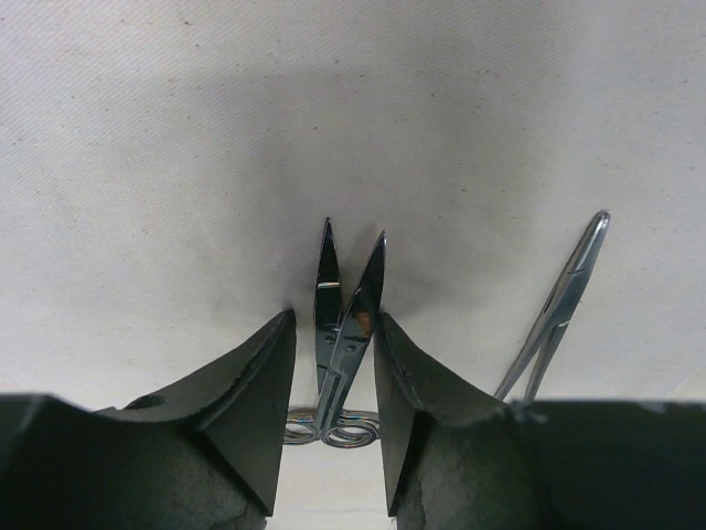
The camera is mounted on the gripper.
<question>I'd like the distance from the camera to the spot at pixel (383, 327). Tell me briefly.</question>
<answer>The camera is 5.1 inches from the spot at pixel (383, 327).</answer>
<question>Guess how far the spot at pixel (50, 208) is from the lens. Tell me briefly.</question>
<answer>It's roughly 4.5 inches from the lens.</answer>
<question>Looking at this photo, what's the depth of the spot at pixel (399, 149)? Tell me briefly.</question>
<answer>Its depth is about 4.1 inches.</answer>
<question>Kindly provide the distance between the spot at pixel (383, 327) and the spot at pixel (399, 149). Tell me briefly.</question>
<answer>Around 2.0 inches.</answer>
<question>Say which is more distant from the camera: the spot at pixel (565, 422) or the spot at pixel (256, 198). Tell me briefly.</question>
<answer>The spot at pixel (256, 198) is the more distant one.</answer>
